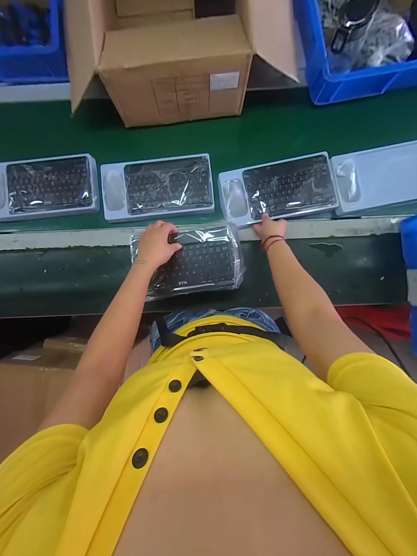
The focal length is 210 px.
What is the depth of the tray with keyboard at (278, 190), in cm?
61.4
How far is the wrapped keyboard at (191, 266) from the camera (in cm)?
54.1
